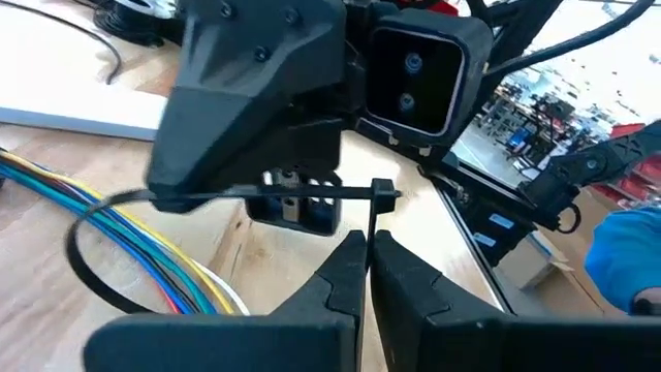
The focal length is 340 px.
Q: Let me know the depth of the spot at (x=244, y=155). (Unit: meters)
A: Roughly 0.108 m.
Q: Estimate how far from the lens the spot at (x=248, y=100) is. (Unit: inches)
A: Roughly 4.0 in.
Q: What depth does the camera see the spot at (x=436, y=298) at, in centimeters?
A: Roughly 6.3 cm.
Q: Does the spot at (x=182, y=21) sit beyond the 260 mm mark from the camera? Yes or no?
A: Yes.
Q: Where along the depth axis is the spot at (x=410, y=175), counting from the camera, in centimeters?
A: Roughly 45.2 cm.
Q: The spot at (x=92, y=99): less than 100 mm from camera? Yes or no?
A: No.
